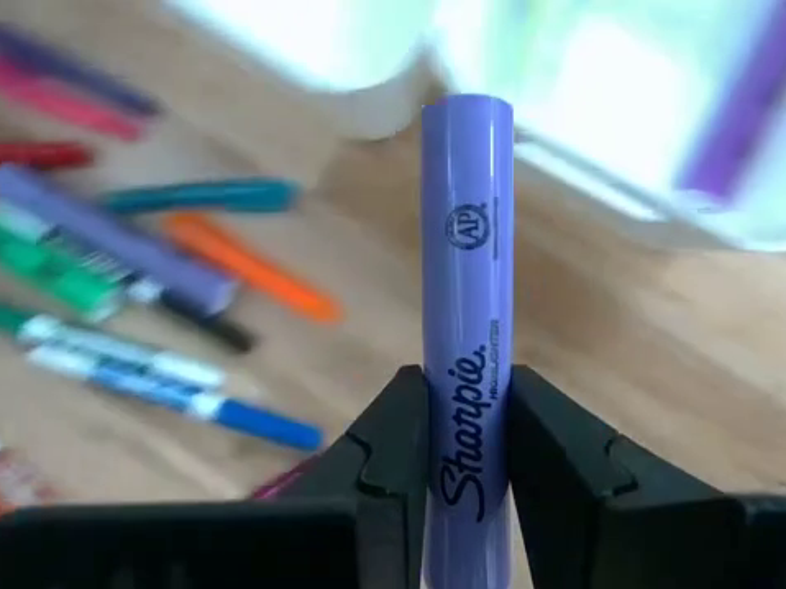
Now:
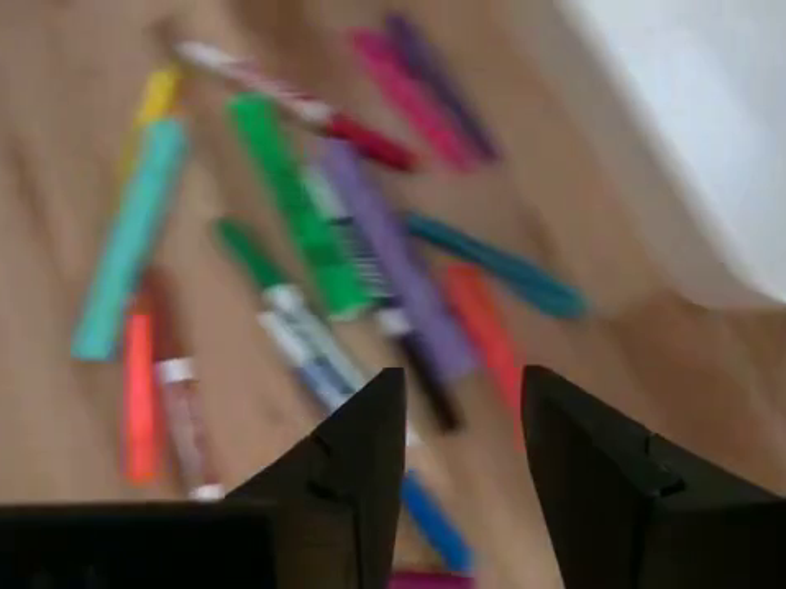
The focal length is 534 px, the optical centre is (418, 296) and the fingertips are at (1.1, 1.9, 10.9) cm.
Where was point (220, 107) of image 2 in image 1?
out of view
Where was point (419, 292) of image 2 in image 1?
[152, 255]
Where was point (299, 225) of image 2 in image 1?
[9, 258]
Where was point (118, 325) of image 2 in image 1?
out of view
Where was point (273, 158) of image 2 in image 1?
out of view
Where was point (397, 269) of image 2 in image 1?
[123, 247]
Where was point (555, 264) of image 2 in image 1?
[255, 170]
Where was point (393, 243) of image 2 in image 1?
[107, 228]
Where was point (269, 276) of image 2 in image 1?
[13, 318]
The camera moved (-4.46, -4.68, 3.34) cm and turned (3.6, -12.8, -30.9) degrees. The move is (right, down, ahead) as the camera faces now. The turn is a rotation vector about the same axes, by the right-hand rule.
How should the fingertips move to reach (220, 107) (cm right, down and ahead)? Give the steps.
Match in image 1: out of view, so can't triangulate
Depth by eye: about 26.9 cm
Right of the camera = (x - centre x) * depth / focal length = (220 - 418) * 26.9 / 534 = -10.0 cm
Down from the camera = (y - centre y) * depth / focal length = (107 - 296) * 26.9 / 534 = -9.5 cm
Offset = (right, down, depth) - fingertips = (-10.0, -9.5, 26.9) - (1.1, 1.9, 10.9) = (-11.1, -11.4, 16.0) cm
If I closed now, would that point be between the fingertips? no
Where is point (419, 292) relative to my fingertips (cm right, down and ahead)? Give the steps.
Match in image 1: (152, 255)
Lens distortion: small
Corrected for the turn = (152, 255) rotated by (-3.6, 12.8, 30.9) degrees = (329, 199)
Disparity in y = 199 - 292 = -93 px
Pixels from centre = 199 - 296 = -97 px
Depth = (focal length * move down - pixels from centre * move ahead) / disparity = (534 * (-4.68) - (-97) * 3.34) / (-93) = (-2499.12 - (-323.98)) / (-93) = -2175.14 / (-93) = 23.4 cm
Right of the camera = (x - centre x) * depth / focal length = (419 - 418) * 23.4 / 534 = 0.0 cm
Down from the camera = (y - centre y) * depth / focal length = (292 - 296) * 23.4 / 534 = -0.2 cm
Offset = (right, down, depth) - fingertips = (0.0, -0.2, 23.4) - (1.1, 1.9, 10.9) = (-1.1, -2.1, 12.5) cm
If I closed now, would that point be between the fingertips? no
